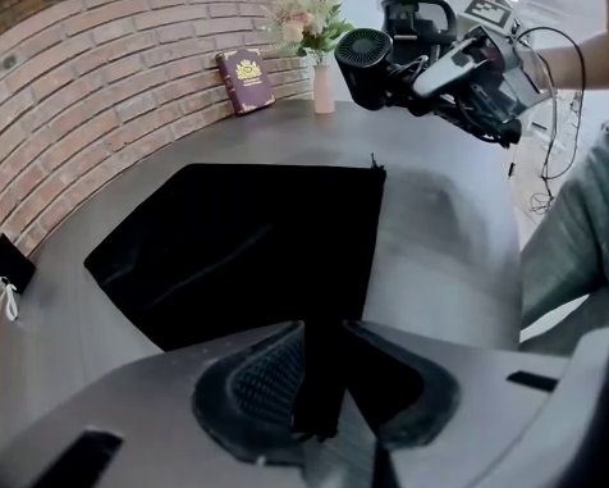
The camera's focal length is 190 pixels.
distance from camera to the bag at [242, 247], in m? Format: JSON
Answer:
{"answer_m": 0.178}
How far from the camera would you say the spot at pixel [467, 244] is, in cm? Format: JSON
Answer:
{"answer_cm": 14.8}
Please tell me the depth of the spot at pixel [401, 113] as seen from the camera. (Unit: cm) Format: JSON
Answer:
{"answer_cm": 41.0}
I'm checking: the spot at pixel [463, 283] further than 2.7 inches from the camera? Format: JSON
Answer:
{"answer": true}
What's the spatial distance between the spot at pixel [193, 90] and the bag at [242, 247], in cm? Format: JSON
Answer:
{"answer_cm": 64.0}
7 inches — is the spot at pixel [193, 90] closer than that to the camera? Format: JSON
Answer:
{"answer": false}
